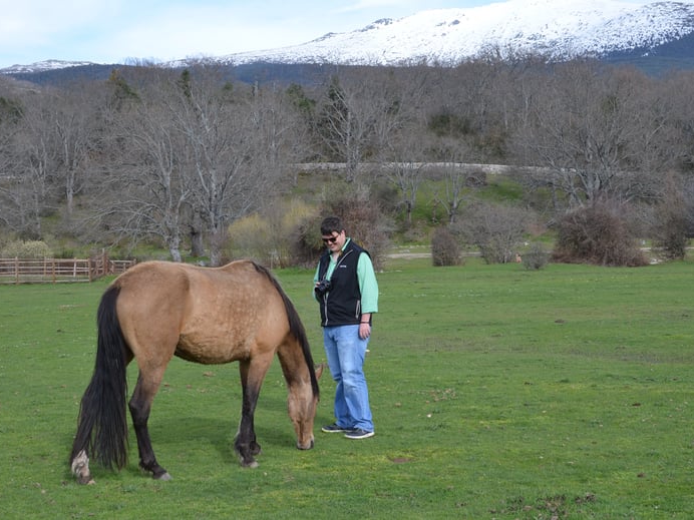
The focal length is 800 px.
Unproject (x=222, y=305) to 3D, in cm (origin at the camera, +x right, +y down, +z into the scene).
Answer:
(-120, 43, 767)

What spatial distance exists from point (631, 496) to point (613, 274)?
29105mm

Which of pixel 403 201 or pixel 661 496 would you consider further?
pixel 403 201

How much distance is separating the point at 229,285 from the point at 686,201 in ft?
129

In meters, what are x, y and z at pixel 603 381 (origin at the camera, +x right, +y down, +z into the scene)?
(3.79, 1.80, 11.73)

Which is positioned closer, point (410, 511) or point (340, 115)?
point (410, 511)

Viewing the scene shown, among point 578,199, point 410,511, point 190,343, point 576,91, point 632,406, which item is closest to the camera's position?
point 410,511

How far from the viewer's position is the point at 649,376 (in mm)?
12152

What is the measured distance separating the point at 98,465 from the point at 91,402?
728mm

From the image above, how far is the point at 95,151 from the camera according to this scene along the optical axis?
246 ft

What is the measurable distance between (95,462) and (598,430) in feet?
17.1

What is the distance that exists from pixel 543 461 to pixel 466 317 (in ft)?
47.6

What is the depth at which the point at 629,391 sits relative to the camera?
35.5 feet

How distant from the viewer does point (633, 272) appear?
34.9 metres

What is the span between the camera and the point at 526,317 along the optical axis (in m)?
21.4

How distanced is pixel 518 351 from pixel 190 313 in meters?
9.76

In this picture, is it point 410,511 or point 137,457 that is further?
point 137,457

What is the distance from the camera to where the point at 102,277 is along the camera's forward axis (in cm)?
4316

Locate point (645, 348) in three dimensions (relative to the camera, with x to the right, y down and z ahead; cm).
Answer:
(591, 175, 1569)

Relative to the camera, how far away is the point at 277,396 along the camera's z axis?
37.1ft

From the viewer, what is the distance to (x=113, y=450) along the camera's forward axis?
7094 mm

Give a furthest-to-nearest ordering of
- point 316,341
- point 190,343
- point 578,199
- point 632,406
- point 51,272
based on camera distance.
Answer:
point 578,199
point 51,272
point 316,341
point 632,406
point 190,343

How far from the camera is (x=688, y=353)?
1492cm
